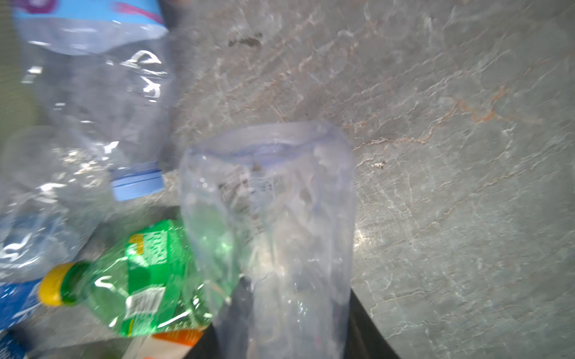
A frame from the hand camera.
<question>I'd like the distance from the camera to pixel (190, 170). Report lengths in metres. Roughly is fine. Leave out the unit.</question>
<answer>0.18</answer>
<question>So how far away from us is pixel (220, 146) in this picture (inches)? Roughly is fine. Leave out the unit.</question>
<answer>7</answer>
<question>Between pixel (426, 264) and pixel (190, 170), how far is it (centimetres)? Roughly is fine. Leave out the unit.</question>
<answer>23</answer>
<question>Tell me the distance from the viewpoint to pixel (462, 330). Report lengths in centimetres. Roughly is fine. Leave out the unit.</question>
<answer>19</answer>
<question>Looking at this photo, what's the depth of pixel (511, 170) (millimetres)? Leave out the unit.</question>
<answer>164</answer>
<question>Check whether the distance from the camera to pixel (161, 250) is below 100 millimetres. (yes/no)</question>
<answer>No.</answer>
